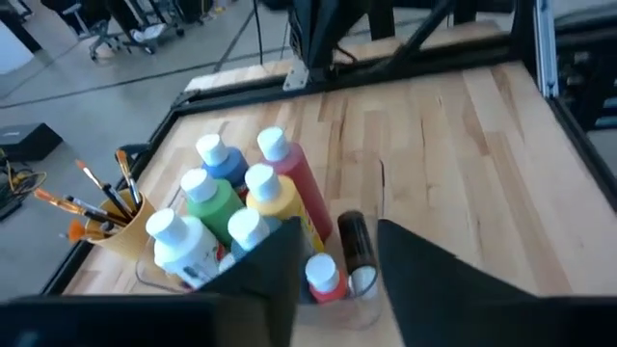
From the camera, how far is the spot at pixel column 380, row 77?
Around 603mm.
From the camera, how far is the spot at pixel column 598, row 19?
Around 521mm.
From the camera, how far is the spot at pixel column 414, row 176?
Around 438mm.
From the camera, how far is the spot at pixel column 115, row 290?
Around 447mm.
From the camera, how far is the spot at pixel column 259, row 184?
Around 269mm.
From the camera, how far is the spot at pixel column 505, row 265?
Around 326mm.
